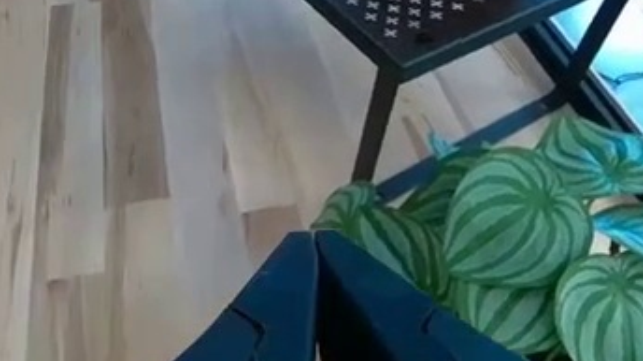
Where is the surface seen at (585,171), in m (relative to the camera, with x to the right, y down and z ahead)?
(0.110, -0.004, 0.266)

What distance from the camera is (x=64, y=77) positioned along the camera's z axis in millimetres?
462

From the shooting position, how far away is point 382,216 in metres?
0.307

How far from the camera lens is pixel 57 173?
404 mm

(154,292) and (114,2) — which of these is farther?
(114,2)

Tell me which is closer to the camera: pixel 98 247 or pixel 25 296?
pixel 25 296

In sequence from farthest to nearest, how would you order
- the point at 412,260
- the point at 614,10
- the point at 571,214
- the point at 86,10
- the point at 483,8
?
the point at 86,10 → the point at 614,10 → the point at 483,8 → the point at 412,260 → the point at 571,214

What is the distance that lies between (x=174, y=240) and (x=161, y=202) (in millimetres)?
31

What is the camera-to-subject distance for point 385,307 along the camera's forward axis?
0.077 metres

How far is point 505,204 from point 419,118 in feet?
0.734

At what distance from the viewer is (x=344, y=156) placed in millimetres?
443

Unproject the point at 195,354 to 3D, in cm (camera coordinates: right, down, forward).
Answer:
(-1.3, 1.8, 6.4)

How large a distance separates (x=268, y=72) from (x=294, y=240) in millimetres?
403

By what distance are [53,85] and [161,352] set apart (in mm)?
241

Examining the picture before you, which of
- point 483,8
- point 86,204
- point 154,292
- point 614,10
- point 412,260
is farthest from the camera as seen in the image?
point 614,10

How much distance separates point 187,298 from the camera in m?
0.359

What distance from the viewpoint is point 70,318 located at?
13.46 inches

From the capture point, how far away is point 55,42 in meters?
0.488

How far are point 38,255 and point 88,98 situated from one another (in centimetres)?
14.1

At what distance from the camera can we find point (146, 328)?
13.57 inches

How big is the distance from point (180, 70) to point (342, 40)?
14.3 centimetres

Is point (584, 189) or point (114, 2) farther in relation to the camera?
point (114, 2)

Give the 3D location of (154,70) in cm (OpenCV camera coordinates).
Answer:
(-13.6, -8.9, 47.9)
